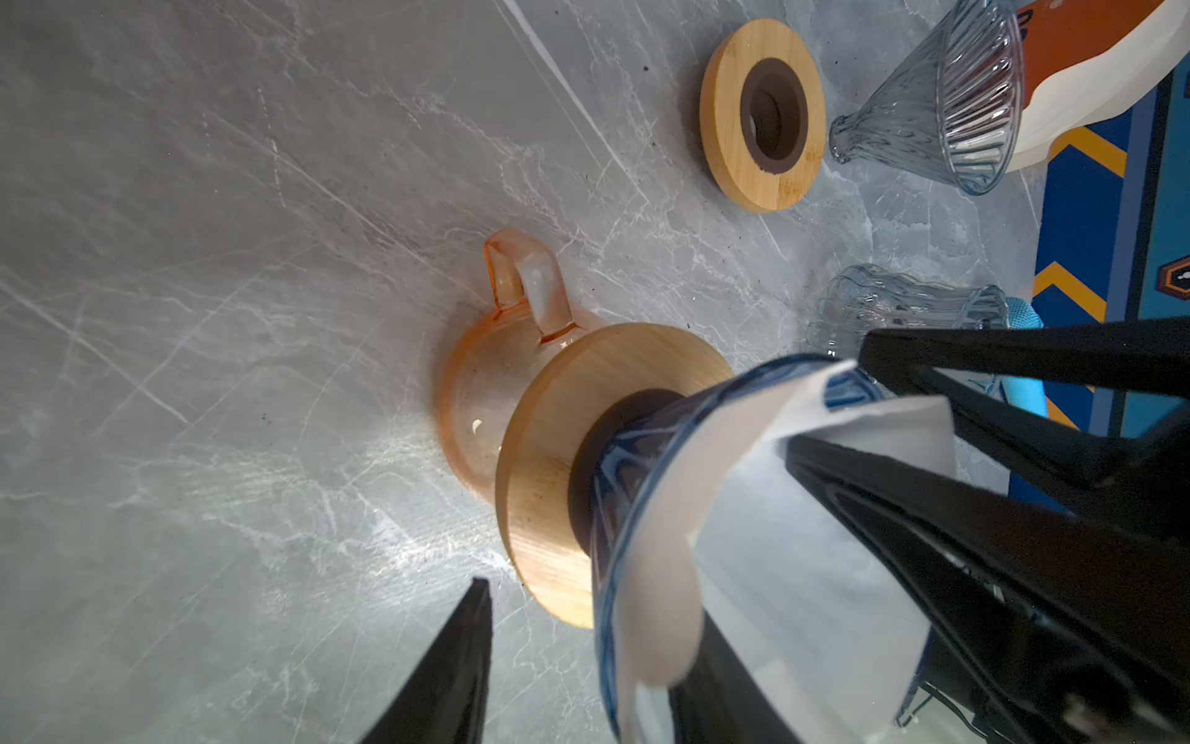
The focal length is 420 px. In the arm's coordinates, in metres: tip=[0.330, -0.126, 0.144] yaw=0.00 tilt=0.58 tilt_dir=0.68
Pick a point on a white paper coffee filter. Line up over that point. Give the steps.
White paper coffee filter: at (804, 515)
Spot straight below the gripper: (523, 533)
Gap right in the picture ≈ 0.077 m
Gap up in the picture ≈ 0.003 m
Picture right, in the arm's axes = (cos(yaw), sin(yaw)) = (cos(0.00), sin(0.00)) = (1.000, 0.000)
Picture up, in the arm's axes = (-sin(yaw), cos(yaw)) = (0.000, 1.000)
Move = gap right * picture right + gap up * picture up = 0.077 * (1.000, 0.000) + 0.003 * (0.000, 1.000) = (0.077, 0.003) m
New position = tip + move = (0.330, -0.126) + (0.077, 0.003) = (0.407, -0.123) m
Length of the move = sqrt(0.077^2 + 0.003^2) = 0.077 m
Lined up before moving (within 0.02 m)? 0.077 >= 0.02, so no
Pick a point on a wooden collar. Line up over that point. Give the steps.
Wooden collar: at (566, 451)
Spot straight below the gripper: (523, 533)
Gap right in the picture ≈ 0.013 m
Gap up in the picture ≈ 0.022 m
Picture right, in the arm's axes = (cos(yaw), sin(yaw)) = (cos(0.00), sin(0.00)) = (1.000, 0.000)
Picture up, in the arm's axes = (-sin(yaw), cos(yaw)) = (0.000, 1.000)
Move = gap right * picture right + gap up * picture up = 0.013 * (1.000, 0.000) + 0.022 * (0.000, 1.000) = (0.013, 0.022) m
New position = tip + move = (0.330, -0.126) + (0.013, 0.022) = (0.343, -0.104) m
Length of the move = sqrt(0.013^2 + 0.022^2) = 0.026 m
Lined up before moving (within 0.02 m)? 0.026 >= 0.02, so no
